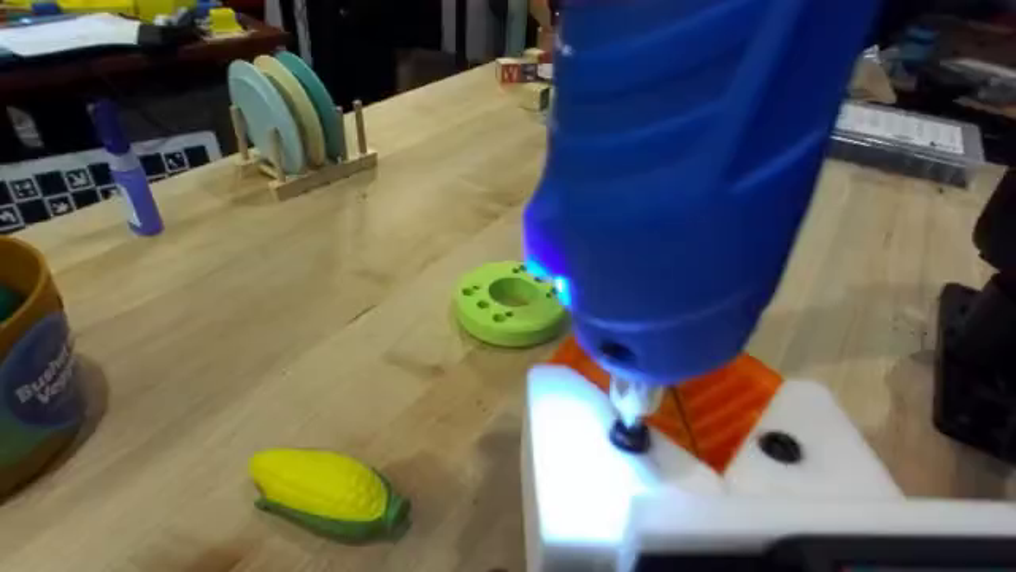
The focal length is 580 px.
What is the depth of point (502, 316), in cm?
42.6
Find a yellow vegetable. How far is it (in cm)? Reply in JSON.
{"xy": [326, 486], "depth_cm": 29.5}
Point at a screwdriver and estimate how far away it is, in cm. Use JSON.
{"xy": [697, 175], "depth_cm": 10.2}
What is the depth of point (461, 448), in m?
0.353
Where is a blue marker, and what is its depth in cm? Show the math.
Pixel: (129, 172)
Edge pixels: (100, 98), (151, 235)
Apparent size = √((151 − 100)² + (235 − 98)²) = 146 px
True size ≈ 11.9 cm
Distance = focal length × true size / apparent size = 580 × 11.9 / 146 = 47.3 cm
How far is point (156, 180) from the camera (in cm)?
142.9
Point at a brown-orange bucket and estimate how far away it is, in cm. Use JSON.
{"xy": [29, 390], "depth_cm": 29.2}
